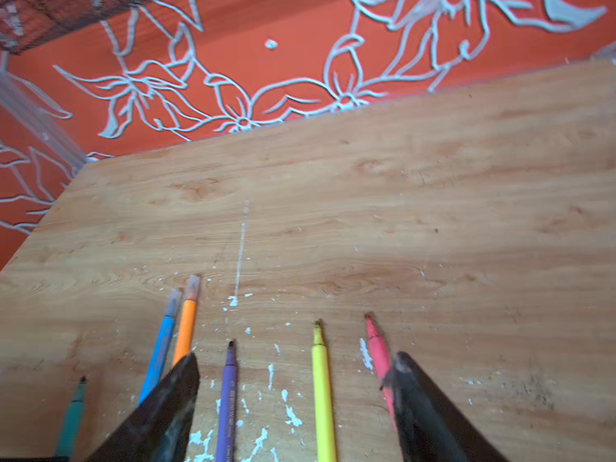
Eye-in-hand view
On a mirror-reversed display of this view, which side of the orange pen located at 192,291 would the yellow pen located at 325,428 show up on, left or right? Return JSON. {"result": "left"}
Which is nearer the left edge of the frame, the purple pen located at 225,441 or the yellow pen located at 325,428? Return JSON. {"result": "the purple pen"}
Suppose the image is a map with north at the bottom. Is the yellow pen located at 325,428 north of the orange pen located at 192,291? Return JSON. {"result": "yes"}
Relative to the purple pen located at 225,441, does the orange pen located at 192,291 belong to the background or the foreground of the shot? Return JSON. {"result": "the background"}
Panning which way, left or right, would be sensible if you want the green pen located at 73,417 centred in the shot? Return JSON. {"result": "left"}
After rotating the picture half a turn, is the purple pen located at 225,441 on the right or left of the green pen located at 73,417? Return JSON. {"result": "left"}
